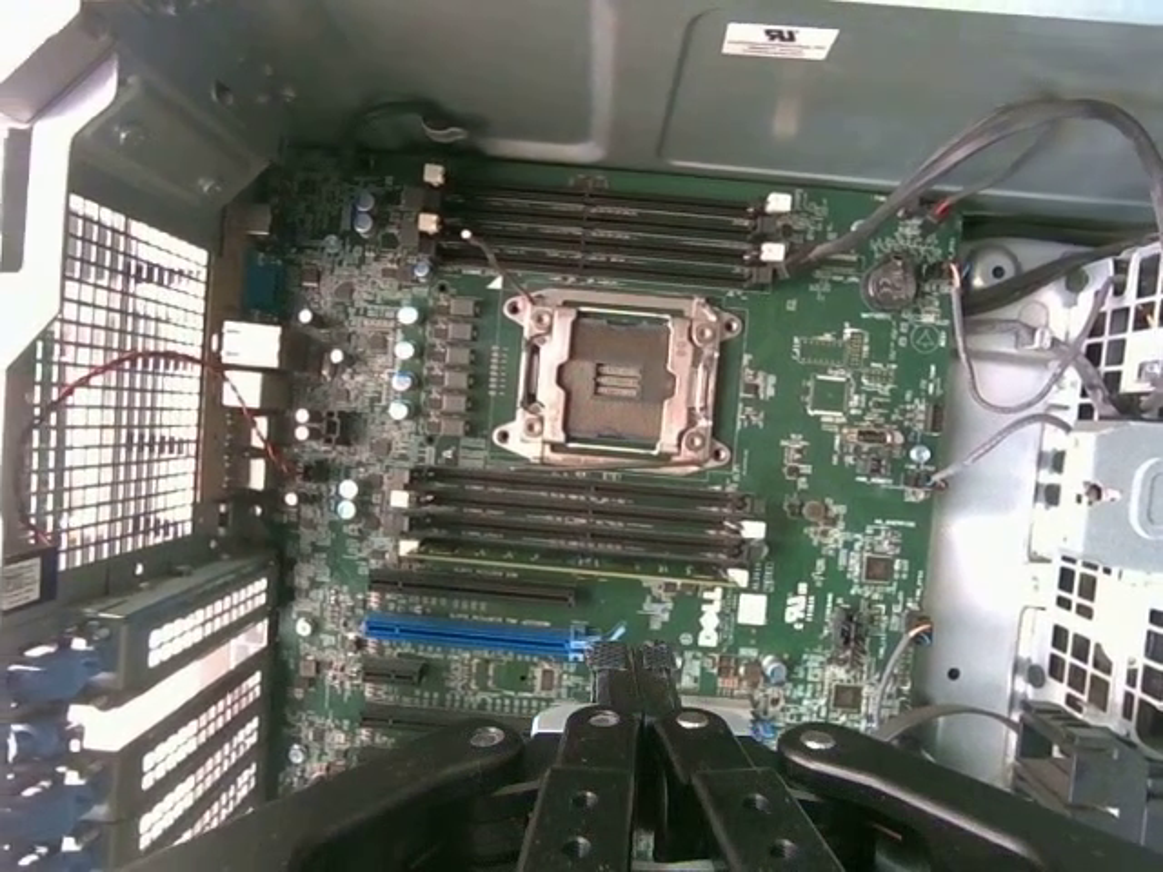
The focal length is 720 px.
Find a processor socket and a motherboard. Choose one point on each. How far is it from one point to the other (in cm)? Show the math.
Processor socket: pixel (620, 367), depth ≈ 31.3 cm
Motherboard: pixel (578, 416), depth ≈ 31.3 cm
Offset in the image plane ≈ 2.8 cm
Depth offset = 31.3 - 31.3 = 0.0 cm
Distance = √(offset in the image plane² + depth offset²) = √(2.8² + 0.0²) = 2.8 cm
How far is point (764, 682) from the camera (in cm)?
31.9
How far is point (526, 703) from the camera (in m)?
0.322
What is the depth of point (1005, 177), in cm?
28.6
